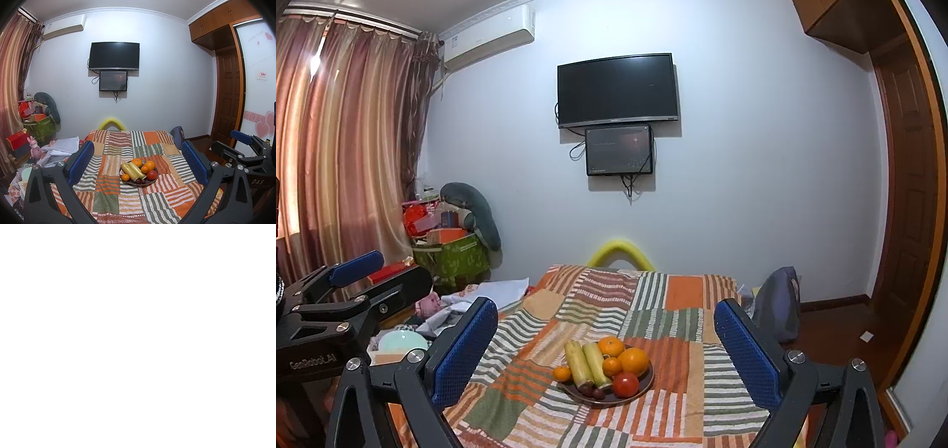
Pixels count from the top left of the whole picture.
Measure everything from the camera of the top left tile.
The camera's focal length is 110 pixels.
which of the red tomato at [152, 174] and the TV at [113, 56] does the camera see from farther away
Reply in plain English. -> Looking at the red tomato at [152, 174] and the TV at [113, 56], the one further back is the TV.
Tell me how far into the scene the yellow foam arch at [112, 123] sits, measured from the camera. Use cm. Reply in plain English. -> The yellow foam arch at [112, 123] appears at a camera distance of 155.4 cm.
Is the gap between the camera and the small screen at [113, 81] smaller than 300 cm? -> yes
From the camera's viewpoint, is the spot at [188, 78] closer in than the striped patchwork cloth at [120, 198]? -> no
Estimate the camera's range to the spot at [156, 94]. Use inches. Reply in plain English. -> In this image, the depth of the spot at [156, 94] is roughly 64.0 in.
